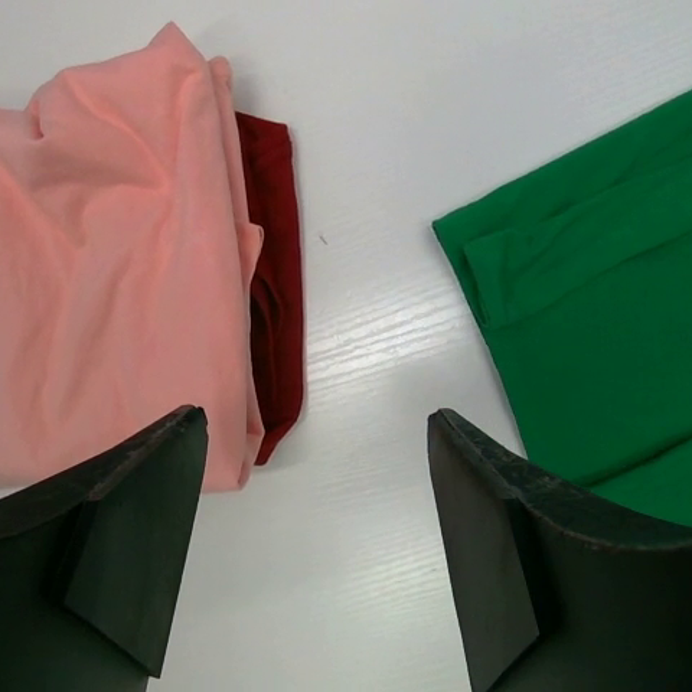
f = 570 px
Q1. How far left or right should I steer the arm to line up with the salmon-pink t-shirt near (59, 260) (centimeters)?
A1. Left 15.4 cm.

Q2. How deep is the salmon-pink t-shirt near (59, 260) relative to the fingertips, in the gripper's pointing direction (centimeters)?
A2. 16.7 cm.

